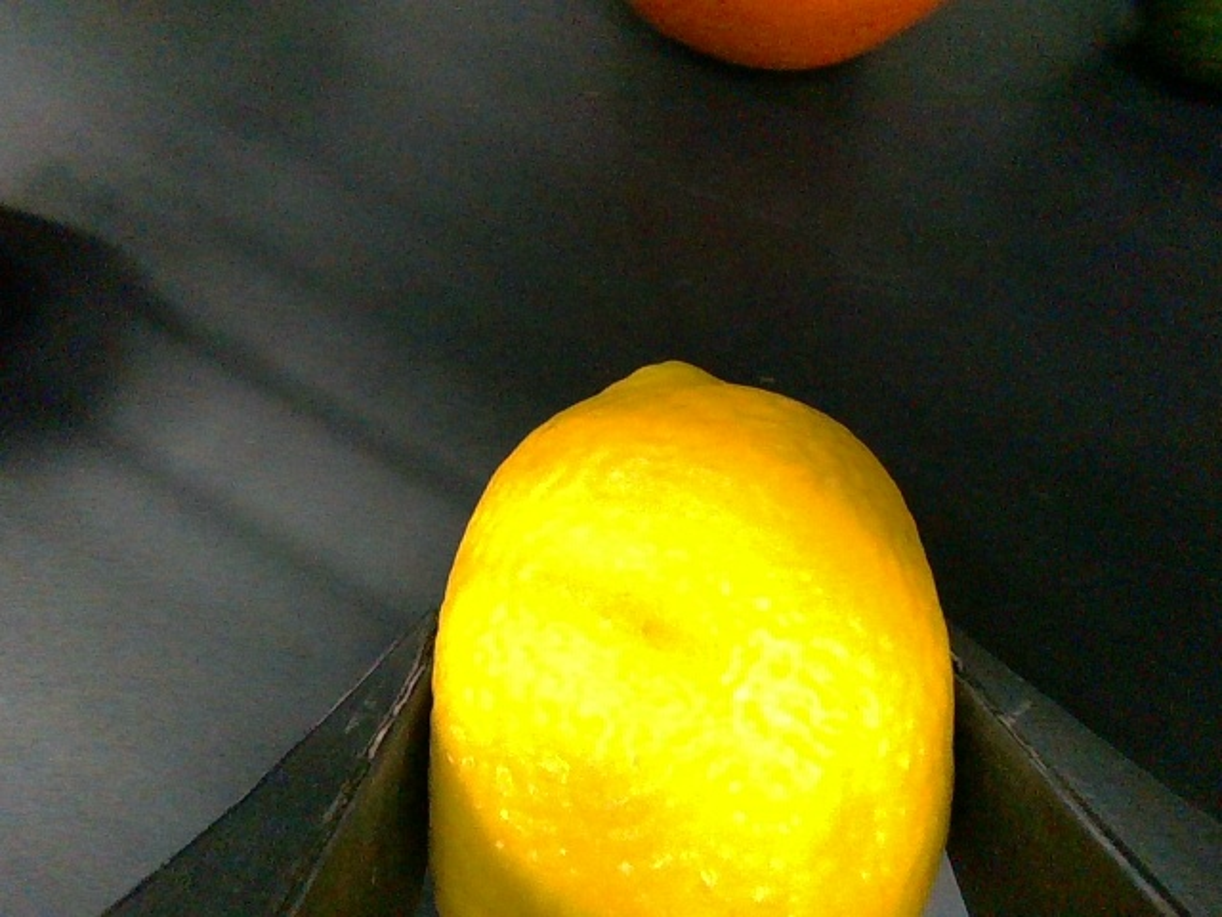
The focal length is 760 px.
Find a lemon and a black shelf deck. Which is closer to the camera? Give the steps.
Lemon: pixel (692, 660), depth ~ 6.8 cm
Black shelf deck: pixel (287, 287), depth ~ 16.5 cm
Comparison: 6.8 < 16.5
Closer: lemon
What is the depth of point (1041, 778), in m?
0.067
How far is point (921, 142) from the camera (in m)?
0.199
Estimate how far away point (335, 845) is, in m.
0.063
